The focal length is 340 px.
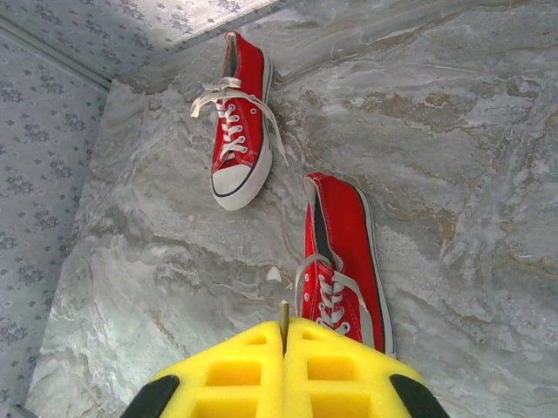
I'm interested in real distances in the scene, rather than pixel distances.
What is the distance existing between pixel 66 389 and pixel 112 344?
13.8 centimetres

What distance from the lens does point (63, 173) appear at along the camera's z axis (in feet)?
2.482

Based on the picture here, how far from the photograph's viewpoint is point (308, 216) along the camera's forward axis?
0.351 m

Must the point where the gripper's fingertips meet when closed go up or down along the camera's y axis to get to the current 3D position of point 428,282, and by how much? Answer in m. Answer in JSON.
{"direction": "down", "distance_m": 0.034}

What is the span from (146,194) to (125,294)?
174 millimetres

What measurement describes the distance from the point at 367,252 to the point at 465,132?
0.155m

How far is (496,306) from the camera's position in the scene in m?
0.287

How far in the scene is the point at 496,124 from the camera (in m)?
0.324

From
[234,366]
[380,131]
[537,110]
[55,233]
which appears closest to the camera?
[234,366]

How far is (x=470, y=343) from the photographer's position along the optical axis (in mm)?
290

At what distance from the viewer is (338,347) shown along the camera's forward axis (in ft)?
0.246

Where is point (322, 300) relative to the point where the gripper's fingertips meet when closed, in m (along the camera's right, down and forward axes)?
(0.039, 0.051, 0.230)

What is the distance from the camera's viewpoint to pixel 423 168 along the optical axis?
35.1 cm

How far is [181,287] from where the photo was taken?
49.5 centimetres

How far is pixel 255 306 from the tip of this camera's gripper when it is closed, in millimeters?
337

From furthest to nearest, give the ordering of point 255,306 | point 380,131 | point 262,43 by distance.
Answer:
1. point 262,43
2. point 255,306
3. point 380,131

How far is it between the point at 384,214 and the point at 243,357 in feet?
1.029

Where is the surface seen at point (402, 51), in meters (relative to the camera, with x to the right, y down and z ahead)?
(0.145, -0.187, 0.400)

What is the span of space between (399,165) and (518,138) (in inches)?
4.24

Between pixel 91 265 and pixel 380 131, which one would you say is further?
pixel 91 265

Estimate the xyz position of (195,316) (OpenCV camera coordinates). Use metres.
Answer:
(-0.116, 0.147, 0.466)

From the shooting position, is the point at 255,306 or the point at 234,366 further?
the point at 255,306

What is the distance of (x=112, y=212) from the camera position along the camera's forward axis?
645 millimetres

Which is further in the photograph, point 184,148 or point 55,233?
point 55,233

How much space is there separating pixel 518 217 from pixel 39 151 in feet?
2.776

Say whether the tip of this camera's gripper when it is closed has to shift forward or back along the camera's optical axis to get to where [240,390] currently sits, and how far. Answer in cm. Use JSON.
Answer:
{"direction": "back", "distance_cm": 3.3}

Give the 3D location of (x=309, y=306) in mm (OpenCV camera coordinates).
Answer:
(29, 96, 335)
